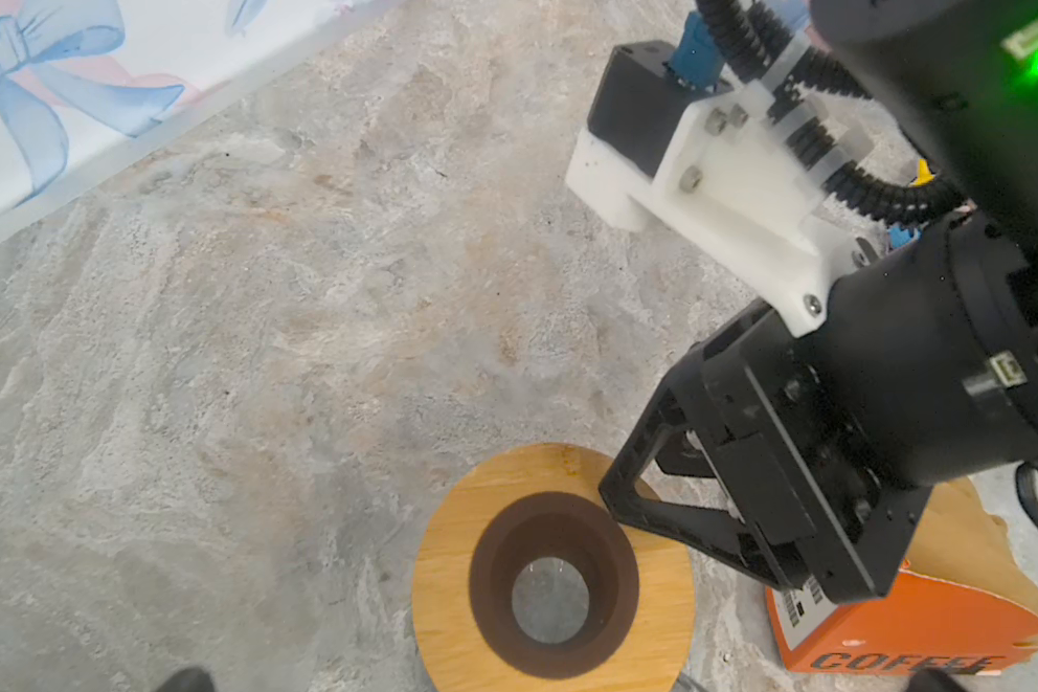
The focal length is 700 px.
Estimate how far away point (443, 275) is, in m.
0.453
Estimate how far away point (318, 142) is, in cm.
50.8
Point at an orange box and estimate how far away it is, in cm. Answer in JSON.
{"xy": [963, 618], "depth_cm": 28.2}
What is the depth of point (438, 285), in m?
0.450
